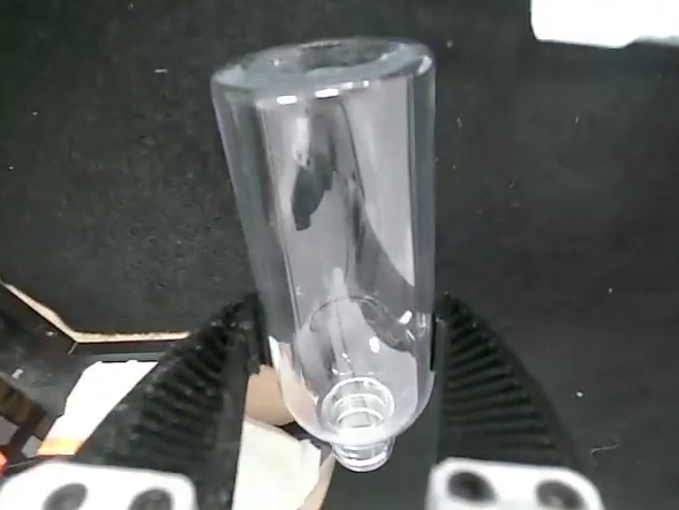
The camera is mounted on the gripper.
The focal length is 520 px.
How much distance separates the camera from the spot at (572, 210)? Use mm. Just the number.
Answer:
148
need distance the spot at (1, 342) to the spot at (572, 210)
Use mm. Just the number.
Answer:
202
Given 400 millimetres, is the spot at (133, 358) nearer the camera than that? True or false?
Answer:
true
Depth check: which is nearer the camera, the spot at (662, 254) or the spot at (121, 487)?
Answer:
spot at (121, 487)
